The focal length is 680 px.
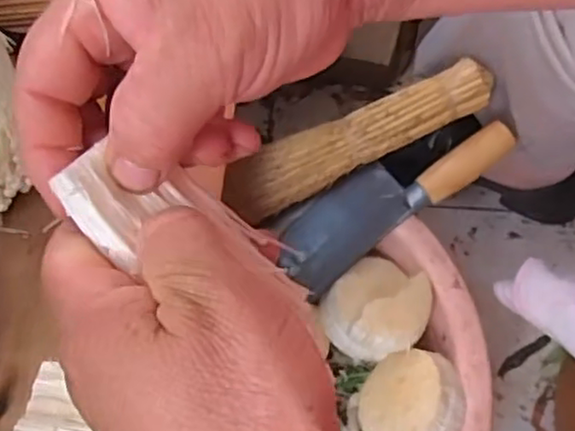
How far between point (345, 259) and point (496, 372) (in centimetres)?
23.2

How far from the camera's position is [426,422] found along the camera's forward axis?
494 millimetres

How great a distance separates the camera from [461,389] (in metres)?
0.510

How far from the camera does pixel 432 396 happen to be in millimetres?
501

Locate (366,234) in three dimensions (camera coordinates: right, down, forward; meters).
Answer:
(0.065, 0.016, 0.559)

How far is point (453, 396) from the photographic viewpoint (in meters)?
0.502

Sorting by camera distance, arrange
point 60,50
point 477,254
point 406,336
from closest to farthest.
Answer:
point 60,50, point 406,336, point 477,254

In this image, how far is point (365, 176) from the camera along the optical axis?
1.863ft

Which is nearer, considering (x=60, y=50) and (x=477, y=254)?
(x=60, y=50)

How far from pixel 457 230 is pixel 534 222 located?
83mm

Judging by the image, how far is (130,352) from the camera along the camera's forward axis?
0.579ft

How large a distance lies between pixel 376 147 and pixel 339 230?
7.5 centimetres

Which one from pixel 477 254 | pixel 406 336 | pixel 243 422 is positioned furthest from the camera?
pixel 477 254

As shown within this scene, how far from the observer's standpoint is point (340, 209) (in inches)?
22.18

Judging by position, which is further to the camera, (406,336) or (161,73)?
(406,336)

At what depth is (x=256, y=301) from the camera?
0.187 meters

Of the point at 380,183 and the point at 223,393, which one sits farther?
the point at 380,183

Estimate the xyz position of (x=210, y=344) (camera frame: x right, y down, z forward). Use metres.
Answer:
(-0.020, 0.034, 0.176)

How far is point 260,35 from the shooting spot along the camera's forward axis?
0.192 m

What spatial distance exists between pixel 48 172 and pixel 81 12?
5.1 centimetres

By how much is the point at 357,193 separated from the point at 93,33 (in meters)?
0.375

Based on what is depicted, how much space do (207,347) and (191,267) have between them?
0.078ft

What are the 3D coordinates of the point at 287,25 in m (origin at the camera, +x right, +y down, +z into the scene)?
(0.000, -0.055, 0.198)
